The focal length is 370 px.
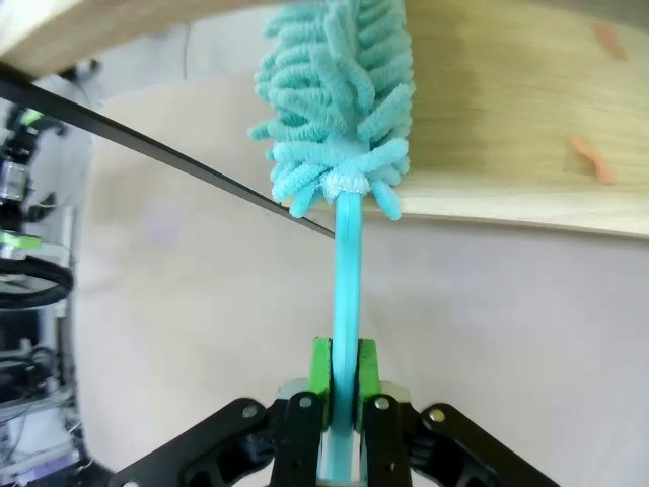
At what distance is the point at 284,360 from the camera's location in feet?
1.289

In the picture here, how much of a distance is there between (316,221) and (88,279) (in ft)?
1.378

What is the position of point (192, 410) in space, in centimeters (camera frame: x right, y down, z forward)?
(-16.6, 20.7, 44.3)

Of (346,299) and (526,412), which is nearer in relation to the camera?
(346,299)

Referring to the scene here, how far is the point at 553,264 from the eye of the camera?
0.292 metres

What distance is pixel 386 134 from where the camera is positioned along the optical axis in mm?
132

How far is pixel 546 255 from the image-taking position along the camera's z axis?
0.295 m

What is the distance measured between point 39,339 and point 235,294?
6.772ft

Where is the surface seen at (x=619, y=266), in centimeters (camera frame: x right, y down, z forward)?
(28.1, 1.1, 26.4)

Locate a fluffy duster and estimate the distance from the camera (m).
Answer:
[341,91], 0.125 m

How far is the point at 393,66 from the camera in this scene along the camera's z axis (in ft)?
0.429

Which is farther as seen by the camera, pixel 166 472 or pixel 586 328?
pixel 586 328

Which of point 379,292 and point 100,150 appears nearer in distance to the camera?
point 379,292

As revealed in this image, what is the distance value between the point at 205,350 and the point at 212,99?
0.321m

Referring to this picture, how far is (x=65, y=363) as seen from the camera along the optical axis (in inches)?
71.72

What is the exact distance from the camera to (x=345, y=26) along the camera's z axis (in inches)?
4.98

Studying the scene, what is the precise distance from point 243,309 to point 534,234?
31.6cm

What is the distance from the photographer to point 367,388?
4.71 inches
